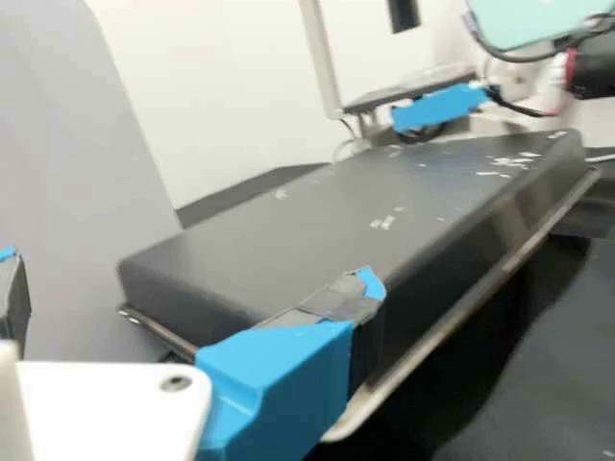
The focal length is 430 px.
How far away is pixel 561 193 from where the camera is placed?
0.340 m

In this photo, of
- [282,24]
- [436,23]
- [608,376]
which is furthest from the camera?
[282,24]

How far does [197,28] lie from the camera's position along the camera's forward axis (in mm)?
1004

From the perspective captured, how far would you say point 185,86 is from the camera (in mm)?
990

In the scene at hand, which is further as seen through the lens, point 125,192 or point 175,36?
point 175,36

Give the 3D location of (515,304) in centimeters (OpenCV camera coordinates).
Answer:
(15.7, 5.4, 32.4)

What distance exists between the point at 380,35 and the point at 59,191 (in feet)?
2.214

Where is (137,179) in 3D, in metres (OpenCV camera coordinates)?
(-0.155, -0.049, 0.401)

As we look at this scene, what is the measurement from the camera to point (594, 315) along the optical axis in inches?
11.49

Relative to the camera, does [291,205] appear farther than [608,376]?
Yes

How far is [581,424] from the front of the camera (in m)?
0.221

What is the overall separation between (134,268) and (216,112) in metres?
0.771

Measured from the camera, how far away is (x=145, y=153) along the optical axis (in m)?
0.407

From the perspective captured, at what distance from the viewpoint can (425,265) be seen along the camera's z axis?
0.751 feet

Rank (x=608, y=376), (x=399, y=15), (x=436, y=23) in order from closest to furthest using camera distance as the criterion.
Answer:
1. (x=608, y=376)
2. (x=399, y=15)
3. (x=436, y=23)

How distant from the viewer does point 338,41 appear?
880mm

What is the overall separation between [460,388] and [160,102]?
891 mm

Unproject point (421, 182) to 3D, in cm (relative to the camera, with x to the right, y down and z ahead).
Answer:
(9.3, -3.9, 34.4)

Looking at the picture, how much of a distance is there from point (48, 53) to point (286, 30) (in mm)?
706

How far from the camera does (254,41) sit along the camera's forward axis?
3.370ft

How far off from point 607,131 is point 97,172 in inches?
26.36

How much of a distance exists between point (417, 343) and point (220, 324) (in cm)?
10.9

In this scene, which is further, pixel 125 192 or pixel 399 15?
pixel 399 15
